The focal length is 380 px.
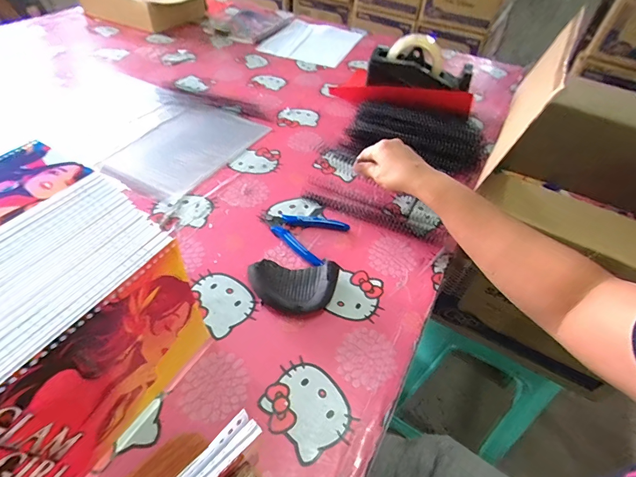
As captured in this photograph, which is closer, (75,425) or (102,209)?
(75,425)

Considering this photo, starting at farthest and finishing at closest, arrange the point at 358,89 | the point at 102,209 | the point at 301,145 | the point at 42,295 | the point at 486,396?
the point at 486,396 → the point at 358,89 → the point at 301,145 → the point at 102,209 → the point at 42,295

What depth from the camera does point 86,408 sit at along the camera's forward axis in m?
0.285

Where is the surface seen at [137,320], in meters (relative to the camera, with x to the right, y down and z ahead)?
(-0.143, 0.065, 0.298)

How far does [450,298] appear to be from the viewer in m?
0.652

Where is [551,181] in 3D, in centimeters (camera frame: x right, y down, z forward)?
(52.7, -12.9, 84.6)

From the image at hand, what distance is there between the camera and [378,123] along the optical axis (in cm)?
65.7

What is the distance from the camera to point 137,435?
0.328 metres

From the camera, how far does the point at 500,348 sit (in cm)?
67.1

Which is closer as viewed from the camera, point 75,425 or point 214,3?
point 75,425

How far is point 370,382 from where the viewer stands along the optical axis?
37.9 centimetres

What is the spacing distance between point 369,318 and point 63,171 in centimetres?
36.4

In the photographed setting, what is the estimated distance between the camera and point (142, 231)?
298 mm

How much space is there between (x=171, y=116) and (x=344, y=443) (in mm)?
623

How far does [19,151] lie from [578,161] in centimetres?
94.7

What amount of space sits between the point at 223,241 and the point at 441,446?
1.203ft

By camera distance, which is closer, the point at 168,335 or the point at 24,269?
the point at 24,269

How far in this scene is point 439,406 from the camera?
47.05 inches

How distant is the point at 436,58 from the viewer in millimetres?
709

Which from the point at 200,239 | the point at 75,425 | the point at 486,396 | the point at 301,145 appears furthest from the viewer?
the point at 486,396

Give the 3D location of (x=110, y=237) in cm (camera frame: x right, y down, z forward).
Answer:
(-16.2, -0.1, 29.3)

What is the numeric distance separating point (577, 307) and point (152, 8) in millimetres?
1136

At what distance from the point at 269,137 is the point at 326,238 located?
259 millimetres
